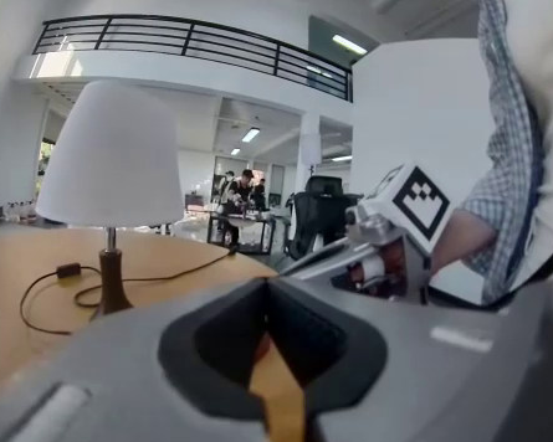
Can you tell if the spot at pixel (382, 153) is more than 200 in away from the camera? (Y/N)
N
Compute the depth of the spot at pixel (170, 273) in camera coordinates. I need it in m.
About 0.447 m
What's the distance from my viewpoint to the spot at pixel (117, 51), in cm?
About 136.3 cm
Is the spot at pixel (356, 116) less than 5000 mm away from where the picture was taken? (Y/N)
Y
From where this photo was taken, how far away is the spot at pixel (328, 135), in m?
About 3.909 m
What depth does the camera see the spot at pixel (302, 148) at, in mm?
About 2224 mm
